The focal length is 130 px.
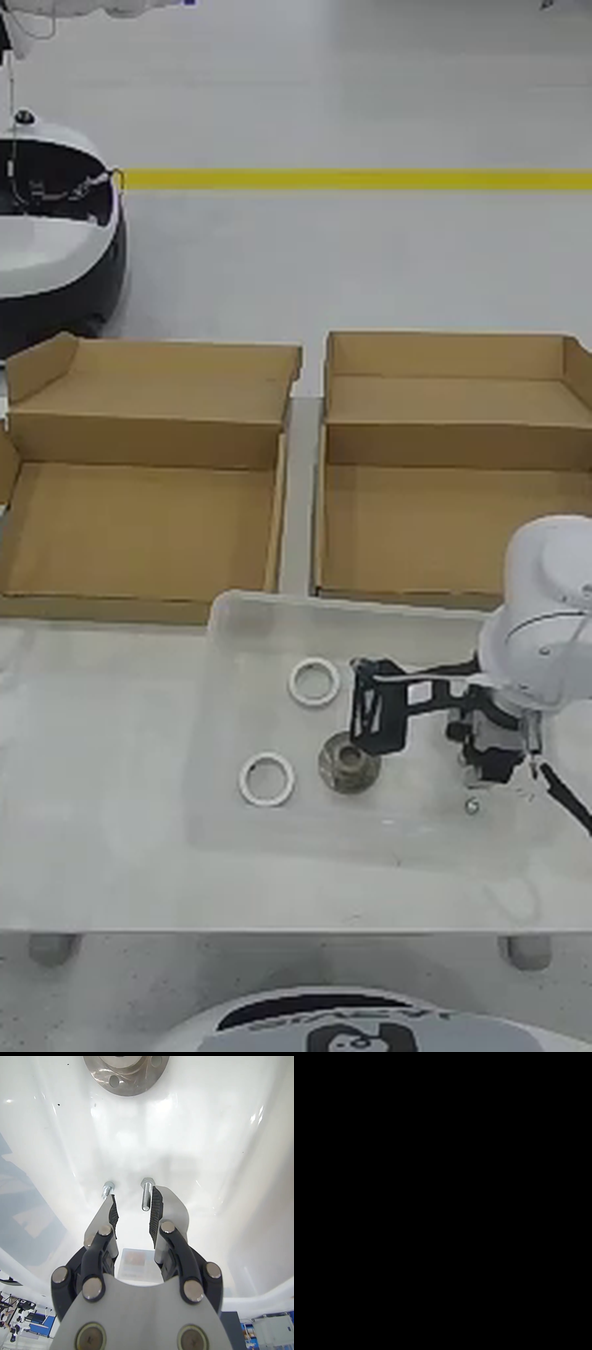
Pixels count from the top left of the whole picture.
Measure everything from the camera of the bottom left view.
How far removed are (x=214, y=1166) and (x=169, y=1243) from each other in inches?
3.74

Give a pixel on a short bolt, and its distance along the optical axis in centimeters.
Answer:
[107,1190], 14.4 centimeters

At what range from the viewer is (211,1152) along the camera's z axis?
4.76 inches

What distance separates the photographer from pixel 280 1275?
0.089 meters

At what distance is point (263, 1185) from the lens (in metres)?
0.141

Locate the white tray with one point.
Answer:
(224, 1153)

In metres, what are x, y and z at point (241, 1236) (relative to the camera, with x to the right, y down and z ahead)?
(0.138, 0.050, 0.194)

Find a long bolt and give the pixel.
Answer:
(146, 1193)

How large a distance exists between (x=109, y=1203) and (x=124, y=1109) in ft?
0.253

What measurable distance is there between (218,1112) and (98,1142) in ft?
0.347

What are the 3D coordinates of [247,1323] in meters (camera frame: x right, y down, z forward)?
(3.637, 4.361, 4.519)

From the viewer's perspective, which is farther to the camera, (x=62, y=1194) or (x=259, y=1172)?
(x=62, y=1194)

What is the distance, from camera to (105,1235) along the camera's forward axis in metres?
0.083

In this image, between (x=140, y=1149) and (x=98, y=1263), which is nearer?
(x=98, y=1263)

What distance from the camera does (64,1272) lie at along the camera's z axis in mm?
67

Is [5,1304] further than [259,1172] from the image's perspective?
Yes

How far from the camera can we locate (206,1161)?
0.417ft

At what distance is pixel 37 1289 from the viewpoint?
0.106 m

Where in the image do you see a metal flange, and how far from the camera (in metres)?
[125,1072], 0.073 metres

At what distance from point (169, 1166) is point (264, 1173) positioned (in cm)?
10.1

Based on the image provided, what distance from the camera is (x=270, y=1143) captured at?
112mm
